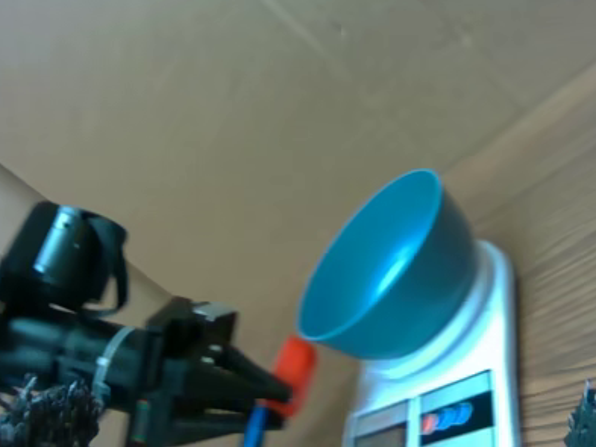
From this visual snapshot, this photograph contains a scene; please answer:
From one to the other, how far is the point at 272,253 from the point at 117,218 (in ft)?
1.069

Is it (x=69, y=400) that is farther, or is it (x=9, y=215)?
(x=9, y=215)

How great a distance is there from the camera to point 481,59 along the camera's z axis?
552 millimetres

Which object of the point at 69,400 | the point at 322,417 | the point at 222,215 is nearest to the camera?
the point at 69,400

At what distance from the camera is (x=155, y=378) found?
1.036 feet

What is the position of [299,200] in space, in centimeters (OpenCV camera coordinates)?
(0.4, -3.6, 78.6)

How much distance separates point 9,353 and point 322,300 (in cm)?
24.3

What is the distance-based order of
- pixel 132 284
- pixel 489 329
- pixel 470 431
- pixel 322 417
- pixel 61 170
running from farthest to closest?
pixel 132 284, pixel 61 170, pixel 322 417, pixel 489 329, pixel 470 431

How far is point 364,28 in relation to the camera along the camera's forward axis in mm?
581

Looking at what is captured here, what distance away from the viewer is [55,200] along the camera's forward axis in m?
1.018

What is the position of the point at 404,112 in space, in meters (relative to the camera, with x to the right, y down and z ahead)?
(0.138, -0.143, 0.628)

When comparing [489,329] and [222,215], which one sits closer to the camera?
[489,329]

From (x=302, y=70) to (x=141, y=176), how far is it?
385 mm

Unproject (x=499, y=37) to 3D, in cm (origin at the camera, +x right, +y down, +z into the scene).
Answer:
(22.4, -20.7, 53.0)

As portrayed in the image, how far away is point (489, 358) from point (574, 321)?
0.196ft

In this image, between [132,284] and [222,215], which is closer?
[222,215]

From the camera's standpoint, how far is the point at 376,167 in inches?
27.38

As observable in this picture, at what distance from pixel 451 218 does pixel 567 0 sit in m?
0.318

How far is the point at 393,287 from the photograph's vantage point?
31.3 cm

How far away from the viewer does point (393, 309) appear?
12.55 inches

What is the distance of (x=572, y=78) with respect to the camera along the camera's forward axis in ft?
1.701

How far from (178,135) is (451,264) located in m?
0.570

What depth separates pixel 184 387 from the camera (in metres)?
0.311
